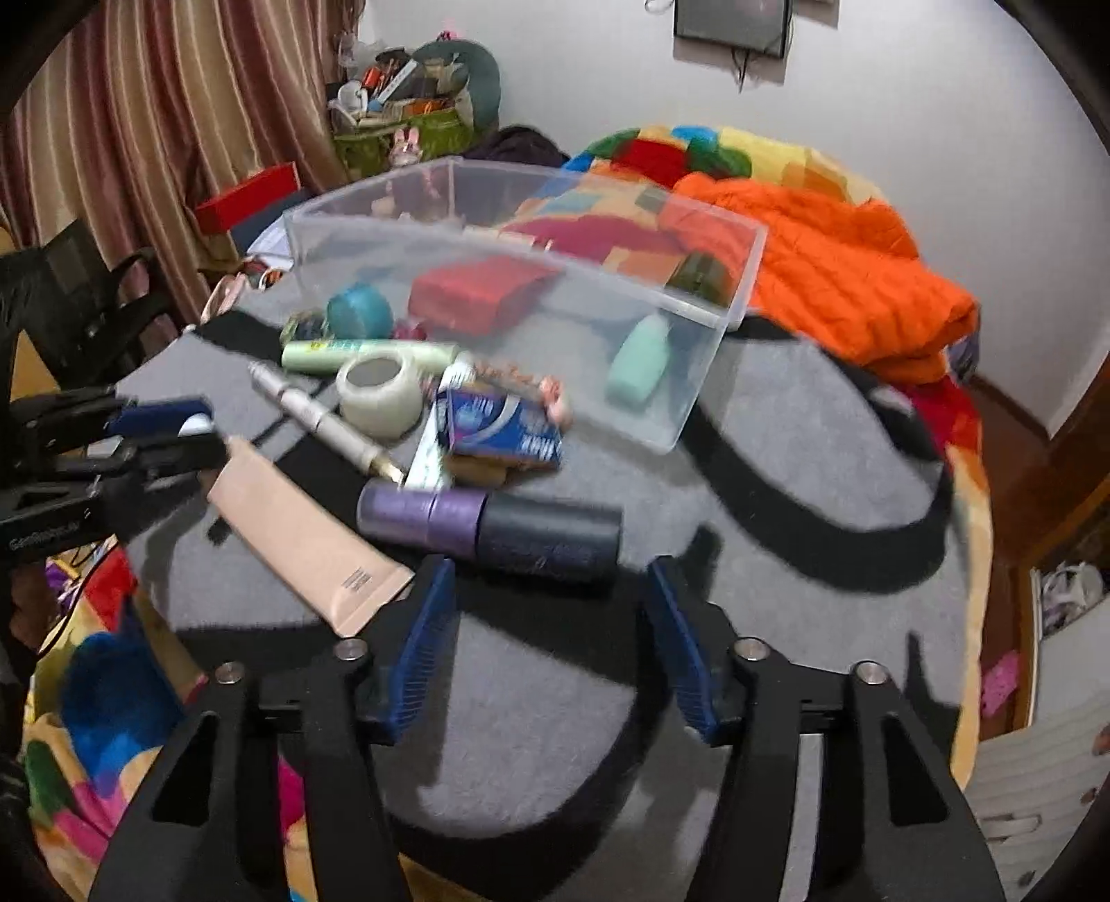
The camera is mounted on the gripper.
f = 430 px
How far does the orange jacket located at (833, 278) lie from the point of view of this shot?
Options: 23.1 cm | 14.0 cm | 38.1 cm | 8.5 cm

38.1 cm

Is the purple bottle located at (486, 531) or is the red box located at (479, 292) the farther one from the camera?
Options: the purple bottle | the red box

the red box

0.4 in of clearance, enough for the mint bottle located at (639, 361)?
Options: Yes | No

No

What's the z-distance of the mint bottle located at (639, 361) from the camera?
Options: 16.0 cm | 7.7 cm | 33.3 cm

16.0 cm

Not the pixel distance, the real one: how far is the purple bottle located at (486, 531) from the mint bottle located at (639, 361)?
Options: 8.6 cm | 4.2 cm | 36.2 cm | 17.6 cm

8.6 cm

